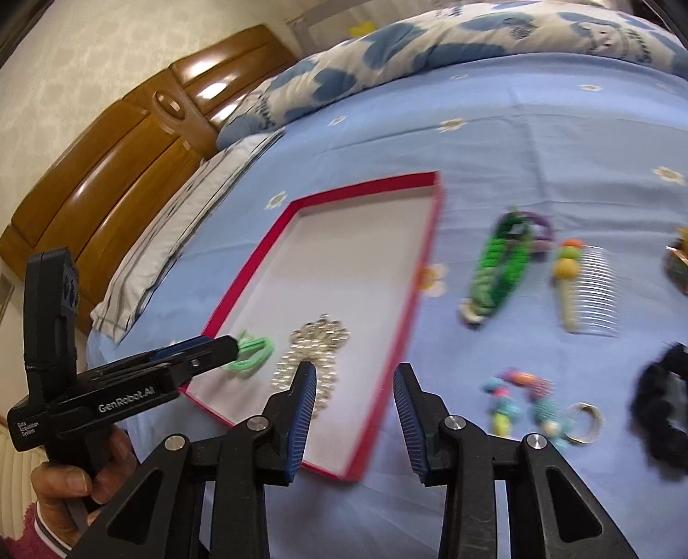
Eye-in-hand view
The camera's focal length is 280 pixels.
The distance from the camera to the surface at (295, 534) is 12.6cm.
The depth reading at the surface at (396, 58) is 62.9cm.
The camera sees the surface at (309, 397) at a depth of 10.1cm.
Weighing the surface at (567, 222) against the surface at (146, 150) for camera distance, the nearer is the surface at (567, 222).
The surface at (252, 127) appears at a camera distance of 87.2cm.
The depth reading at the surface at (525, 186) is 23.3cm.
